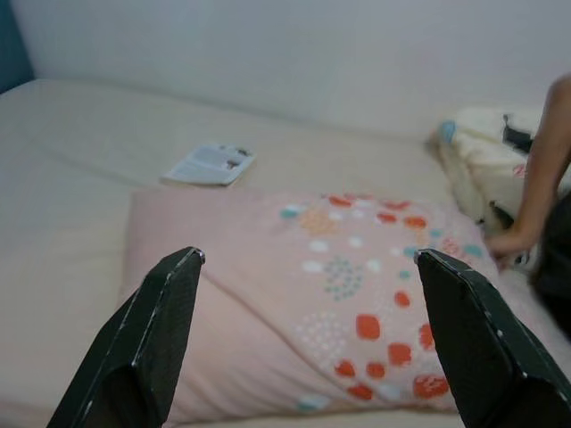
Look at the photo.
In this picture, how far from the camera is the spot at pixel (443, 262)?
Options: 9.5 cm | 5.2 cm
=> 9.5 cm
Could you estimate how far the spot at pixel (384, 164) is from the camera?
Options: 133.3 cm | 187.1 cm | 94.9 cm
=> 94.9 cm
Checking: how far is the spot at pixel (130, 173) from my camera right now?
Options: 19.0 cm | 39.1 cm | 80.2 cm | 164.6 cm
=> 80.2 cm
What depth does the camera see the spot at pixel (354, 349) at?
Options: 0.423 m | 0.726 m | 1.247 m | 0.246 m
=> 0.423 m
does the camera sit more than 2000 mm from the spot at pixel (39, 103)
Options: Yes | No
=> No
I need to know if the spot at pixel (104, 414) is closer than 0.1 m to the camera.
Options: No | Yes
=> Yes
